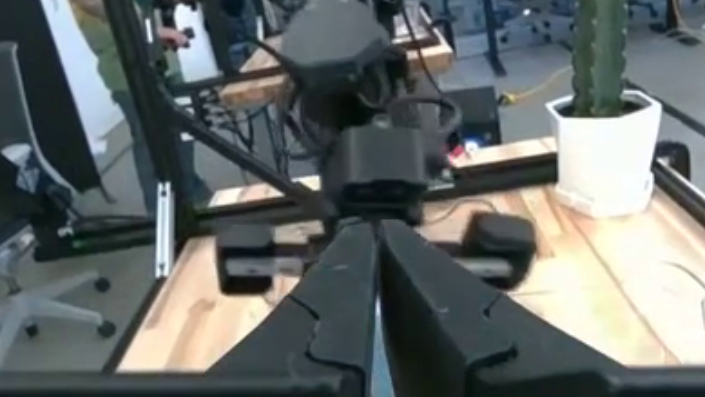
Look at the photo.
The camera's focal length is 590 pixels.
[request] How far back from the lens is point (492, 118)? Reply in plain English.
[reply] 2269 millimeters or so.
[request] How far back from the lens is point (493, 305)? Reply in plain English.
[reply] 74 millimeters or so.
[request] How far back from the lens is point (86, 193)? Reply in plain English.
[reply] 3472 millimeters or so.
